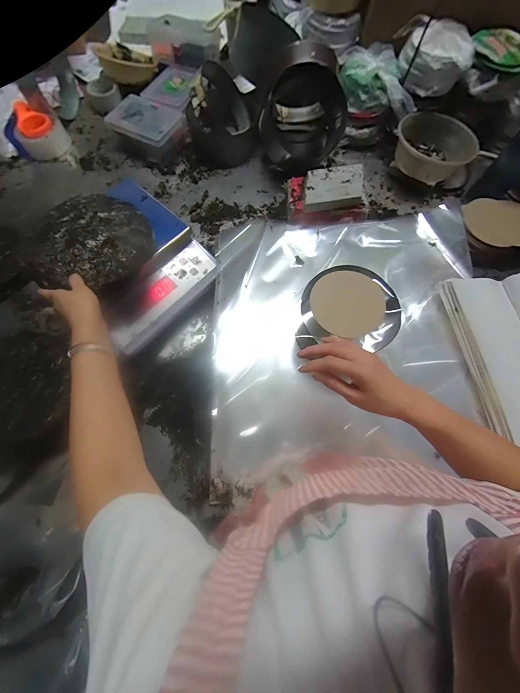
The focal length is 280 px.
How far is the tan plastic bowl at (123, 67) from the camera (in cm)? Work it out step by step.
Endpoints: (90, 47), (154, 77)
Real size ≈ 22.3 cm
Size in the image = √((154 − 90)² + (77 − 47)²) = 71 px
Depth = focal length × real size ÷ size in the image = 280 × 22.3 ÷ 71 = 87.9 cm
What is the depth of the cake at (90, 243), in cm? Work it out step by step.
Endpoints: (27, 246), (155, 246)
Real size ≈ 23.4 cm
Size in the image = 155 − 27 = 128 px
Depth = focal length × real size ÷ size in the image = 280 × 23.4 ÷ 128 = 51.2 cm
